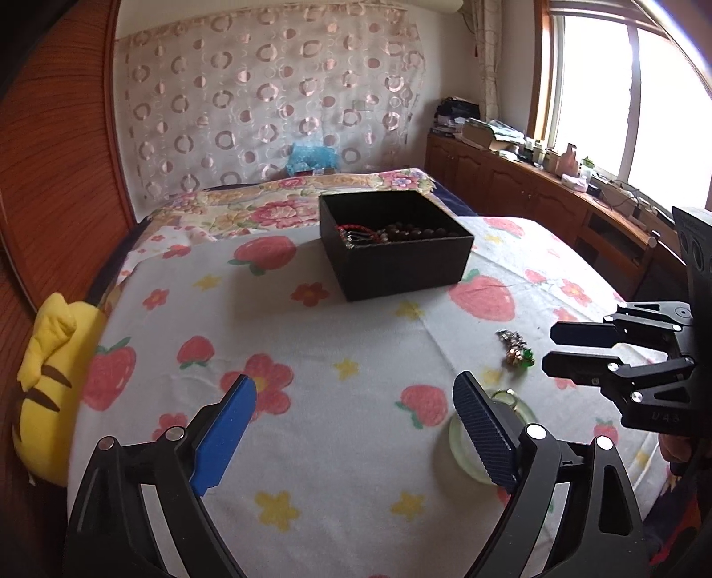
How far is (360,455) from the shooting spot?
147mm

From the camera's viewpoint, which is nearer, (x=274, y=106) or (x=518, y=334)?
(x=518, y=334)

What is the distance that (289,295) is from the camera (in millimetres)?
251

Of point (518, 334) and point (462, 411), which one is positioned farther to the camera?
point (518, 334)

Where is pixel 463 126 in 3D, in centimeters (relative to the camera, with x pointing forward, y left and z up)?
(157.7, -77.6, 127.5)

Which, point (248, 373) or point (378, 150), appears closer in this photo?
point (248, 373)

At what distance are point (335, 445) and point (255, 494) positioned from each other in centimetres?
5.9

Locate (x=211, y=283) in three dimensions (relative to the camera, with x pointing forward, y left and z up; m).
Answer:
(0.261, 0.153, 0.020)

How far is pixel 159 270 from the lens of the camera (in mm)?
280

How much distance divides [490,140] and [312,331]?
5.856ft

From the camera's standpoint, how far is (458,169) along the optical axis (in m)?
1.738

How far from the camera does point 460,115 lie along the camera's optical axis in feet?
5.365

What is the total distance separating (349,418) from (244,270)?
195mm

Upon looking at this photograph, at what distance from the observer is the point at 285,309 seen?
237 millimetres

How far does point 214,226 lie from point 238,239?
0.760 metres

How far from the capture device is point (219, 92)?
128.1cm

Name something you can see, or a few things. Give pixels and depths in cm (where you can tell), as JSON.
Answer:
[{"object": "wooden cabinet", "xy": [534, 186], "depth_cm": 116.3}, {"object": "pale green bangle", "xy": [525, 411]}, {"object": "black open box", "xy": [402, 263], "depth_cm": 23.4}, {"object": "yellow plush toy", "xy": [50, 386]}]

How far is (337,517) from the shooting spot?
0.117 meters
